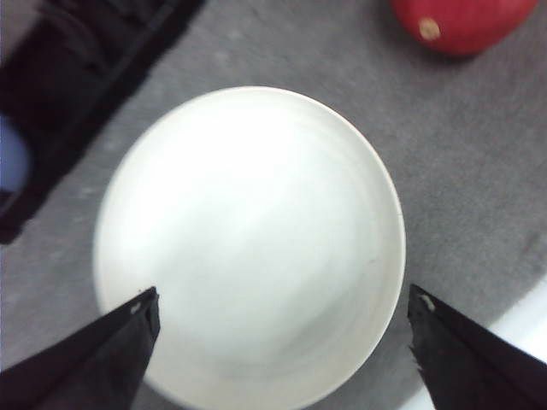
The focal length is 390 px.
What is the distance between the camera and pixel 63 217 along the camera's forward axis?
31.7 cm

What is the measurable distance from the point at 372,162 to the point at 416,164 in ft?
0.118

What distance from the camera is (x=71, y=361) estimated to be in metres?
0.082

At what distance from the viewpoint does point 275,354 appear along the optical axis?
24.0cm

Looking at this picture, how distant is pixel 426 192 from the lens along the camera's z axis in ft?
0.781

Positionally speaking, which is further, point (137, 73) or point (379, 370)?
point (137, 73)

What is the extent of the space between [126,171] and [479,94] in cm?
23.7

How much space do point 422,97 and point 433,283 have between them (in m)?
0.116

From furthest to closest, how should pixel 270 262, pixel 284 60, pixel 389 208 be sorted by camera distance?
1. pixel 284 60
2. pixel 270 262
3. pixel 389 208

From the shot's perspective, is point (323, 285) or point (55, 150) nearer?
point (323, 285)

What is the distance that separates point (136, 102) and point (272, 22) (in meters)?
0.125

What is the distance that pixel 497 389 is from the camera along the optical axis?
0.081 metres

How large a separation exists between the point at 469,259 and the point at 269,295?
0.400 ft

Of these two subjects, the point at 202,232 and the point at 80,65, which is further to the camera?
the point at 80,65

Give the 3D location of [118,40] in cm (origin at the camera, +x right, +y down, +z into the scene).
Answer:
(-12.6, -12.4, 29.6)

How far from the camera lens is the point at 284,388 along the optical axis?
0.229 m

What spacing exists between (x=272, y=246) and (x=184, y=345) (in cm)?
8.7

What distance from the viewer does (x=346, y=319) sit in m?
0.227

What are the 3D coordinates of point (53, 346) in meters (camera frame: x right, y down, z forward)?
(-0.052, 0.032, 0.088)

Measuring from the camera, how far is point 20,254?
32.3 centimetres

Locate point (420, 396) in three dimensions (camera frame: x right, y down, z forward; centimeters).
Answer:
(7.8, 11.0, 22.2)

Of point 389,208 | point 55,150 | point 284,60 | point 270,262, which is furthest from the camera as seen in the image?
point 55,150

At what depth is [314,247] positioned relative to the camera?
0.245 m
